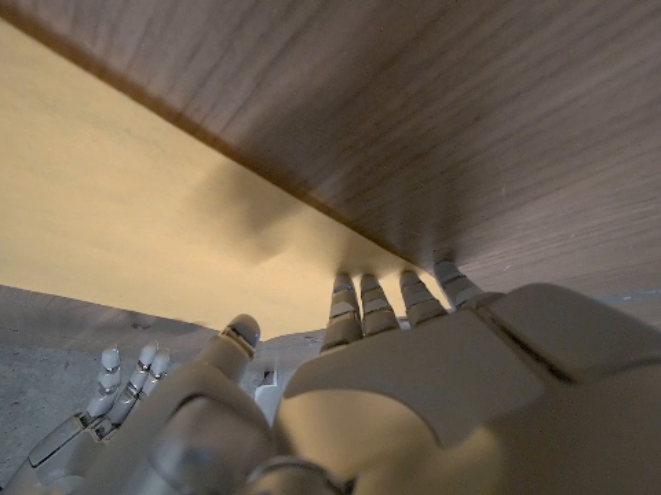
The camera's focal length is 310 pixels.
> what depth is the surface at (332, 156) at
The depth is 11.6 centimeters.
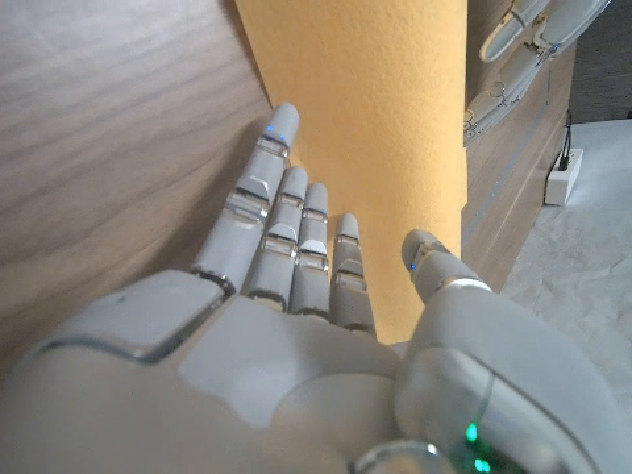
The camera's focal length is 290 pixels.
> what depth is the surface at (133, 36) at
The depth is 11.9 centimeters.
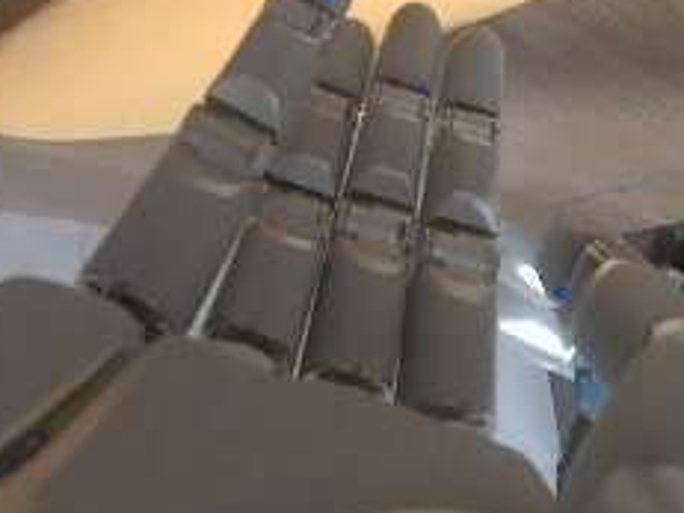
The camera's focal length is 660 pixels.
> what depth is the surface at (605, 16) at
The depth is 29.3 centimeters.
